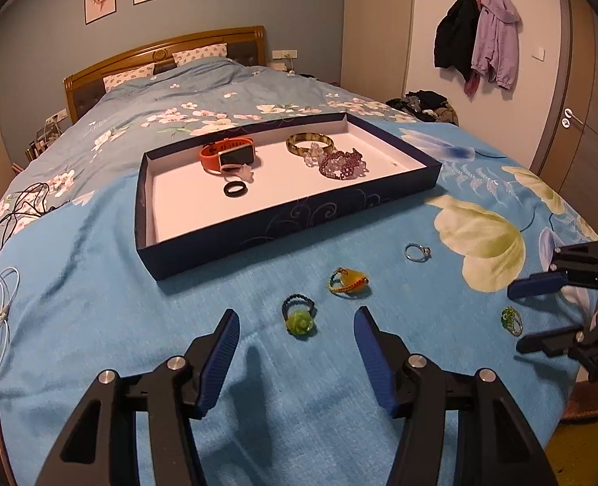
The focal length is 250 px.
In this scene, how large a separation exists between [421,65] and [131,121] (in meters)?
1.929

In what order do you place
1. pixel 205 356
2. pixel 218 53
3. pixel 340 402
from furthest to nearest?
pixel 218 53 → pixel 340 402 → pixel 205 356

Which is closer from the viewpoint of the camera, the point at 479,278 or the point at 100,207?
the point at 479,278

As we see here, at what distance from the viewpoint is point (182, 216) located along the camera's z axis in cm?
21.2

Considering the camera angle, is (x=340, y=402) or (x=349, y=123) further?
(x=349, y=123)

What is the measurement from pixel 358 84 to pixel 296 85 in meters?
1.423

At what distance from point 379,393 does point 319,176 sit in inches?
8.79

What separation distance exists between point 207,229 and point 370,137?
274mm

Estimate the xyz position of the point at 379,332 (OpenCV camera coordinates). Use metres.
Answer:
(0.032, 0.036, 0.093)

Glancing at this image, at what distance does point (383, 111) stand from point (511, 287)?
0.854 m

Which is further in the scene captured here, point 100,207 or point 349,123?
point 349,123

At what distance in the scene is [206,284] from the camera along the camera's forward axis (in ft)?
0.529

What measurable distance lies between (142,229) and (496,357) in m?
0.269

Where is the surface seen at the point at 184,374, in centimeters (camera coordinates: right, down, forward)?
(-3.7, 4.3, 6.8)

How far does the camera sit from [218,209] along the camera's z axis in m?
0.219

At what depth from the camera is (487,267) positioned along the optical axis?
0.570 ft

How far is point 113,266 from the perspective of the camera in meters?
0.165

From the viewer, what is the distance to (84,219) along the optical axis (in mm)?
198

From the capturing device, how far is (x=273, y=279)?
166 mm

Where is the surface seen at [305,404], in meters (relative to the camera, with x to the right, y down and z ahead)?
(0.003, 0.081, 0.108)

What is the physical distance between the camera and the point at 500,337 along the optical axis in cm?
12.7

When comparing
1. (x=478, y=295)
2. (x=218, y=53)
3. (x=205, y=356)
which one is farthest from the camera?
(x=218, y=53)

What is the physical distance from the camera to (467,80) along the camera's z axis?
42.46 inches
